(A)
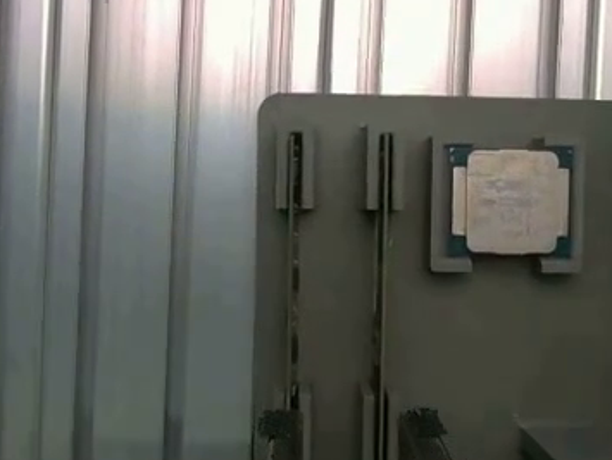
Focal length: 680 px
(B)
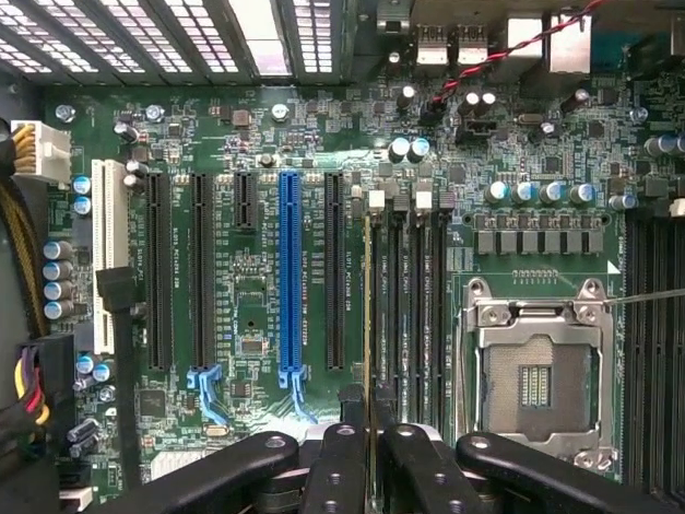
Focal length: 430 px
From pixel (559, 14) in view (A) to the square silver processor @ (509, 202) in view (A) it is 3.7 inches.
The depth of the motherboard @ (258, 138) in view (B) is 8.0 inches.
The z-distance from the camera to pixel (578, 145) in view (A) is 11.0 inches.
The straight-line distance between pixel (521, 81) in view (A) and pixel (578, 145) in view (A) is 1.6 inches.
